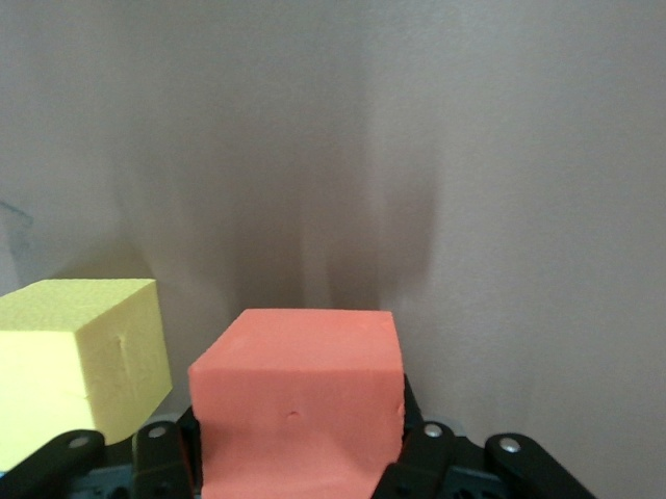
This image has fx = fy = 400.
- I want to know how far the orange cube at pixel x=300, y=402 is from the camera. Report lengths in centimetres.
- ~11.3 cm.
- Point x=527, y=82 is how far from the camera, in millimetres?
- ~166 mm.
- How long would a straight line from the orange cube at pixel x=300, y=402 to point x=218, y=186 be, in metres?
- ~0.112 m.
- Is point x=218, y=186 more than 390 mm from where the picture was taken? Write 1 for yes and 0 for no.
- 0
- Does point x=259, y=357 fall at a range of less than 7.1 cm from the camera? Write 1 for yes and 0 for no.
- 0
